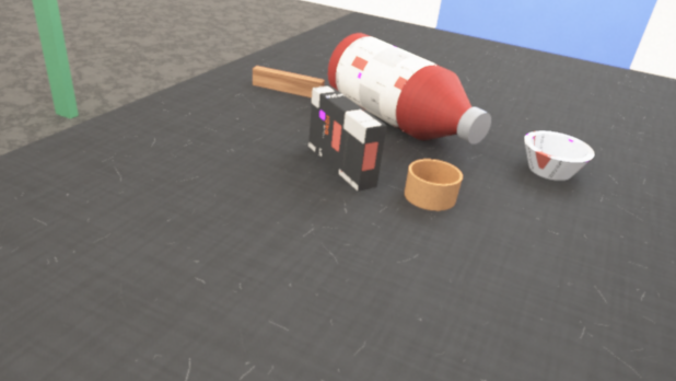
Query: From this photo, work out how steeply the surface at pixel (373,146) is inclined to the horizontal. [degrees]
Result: 90
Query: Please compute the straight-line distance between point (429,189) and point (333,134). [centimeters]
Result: 9.7
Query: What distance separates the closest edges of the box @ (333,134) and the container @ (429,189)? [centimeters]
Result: 2.3
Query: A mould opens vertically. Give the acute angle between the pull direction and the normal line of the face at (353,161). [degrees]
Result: 90
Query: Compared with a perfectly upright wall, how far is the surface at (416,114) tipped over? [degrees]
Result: 1
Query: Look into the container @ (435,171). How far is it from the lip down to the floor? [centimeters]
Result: 2.0
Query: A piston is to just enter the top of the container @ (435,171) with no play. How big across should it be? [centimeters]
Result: 3.9
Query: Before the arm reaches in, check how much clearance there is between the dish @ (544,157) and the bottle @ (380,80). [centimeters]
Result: 3.5
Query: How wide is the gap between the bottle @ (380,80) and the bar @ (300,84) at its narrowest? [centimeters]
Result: 0.8
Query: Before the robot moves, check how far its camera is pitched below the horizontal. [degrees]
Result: 30
